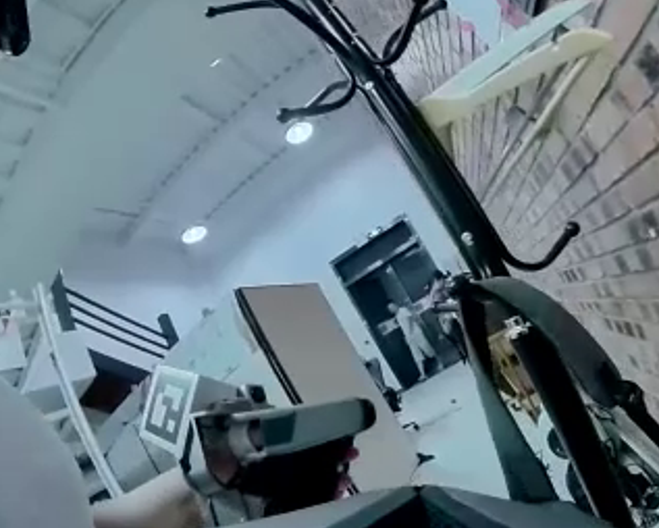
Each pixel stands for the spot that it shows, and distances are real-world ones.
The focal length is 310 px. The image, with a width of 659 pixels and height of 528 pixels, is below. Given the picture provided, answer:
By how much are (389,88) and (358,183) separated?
19.405ft

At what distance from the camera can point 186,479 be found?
0.203 metres

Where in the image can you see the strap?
(581, 344)

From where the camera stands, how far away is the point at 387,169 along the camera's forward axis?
5980 mm

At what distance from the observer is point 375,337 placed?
5784mm

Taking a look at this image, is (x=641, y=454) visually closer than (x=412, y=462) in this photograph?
Yes

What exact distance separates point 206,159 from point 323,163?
2.186m

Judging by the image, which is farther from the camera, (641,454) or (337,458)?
(641,454)

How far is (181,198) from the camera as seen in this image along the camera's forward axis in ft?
21.487

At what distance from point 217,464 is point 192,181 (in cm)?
693.0

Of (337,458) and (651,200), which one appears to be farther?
(651,200)

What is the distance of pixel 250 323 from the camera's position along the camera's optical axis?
1981mm

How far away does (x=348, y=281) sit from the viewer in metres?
6.165

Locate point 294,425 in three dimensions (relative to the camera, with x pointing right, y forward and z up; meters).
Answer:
(-0.030, 0.209, -0.111)

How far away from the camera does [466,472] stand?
1.662m

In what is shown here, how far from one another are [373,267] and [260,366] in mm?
4337

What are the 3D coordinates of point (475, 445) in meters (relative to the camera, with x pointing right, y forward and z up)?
(1.062, 1.942, -1.384)

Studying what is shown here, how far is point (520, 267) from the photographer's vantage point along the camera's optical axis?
332 mm
